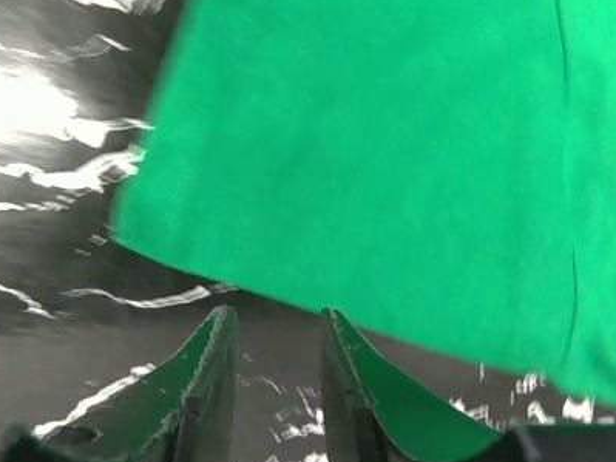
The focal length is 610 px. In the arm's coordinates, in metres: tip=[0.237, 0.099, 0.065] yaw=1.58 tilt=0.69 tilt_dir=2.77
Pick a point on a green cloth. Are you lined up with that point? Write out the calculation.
Green cloth: at (463, 102)
Going straight down, the gripper lands at: (227, 265)
Error right in the picture ≈ 0.083 m
Error up in the picture ≈ 0.052 m
Picture right, in the arm's axes = (cos(yaw), sin(yaw)) = (cos(1.58), sin(1.58)) = (-0.009, 1.000)
Picture up, in the arm's axes = (-sin(yaw), cos(yaw)) = (-1.000, -0.009)
Move = error right * picture right + error up * picture up = 0.083 * (-0.009, 1.000) + 0.052 * (-1.000, -0.009) = (-0.053, 0.083) m
Goal = tip + move = (0.237, 0.099) + (-0.053, 0.083) = (0.184, 0.182) m
Length of the move = sqrt((-0.053)^2 + 0.083^2) = 0.098 m
Lined up (within 0.02 m)? 0.098 >= 0.02, so no
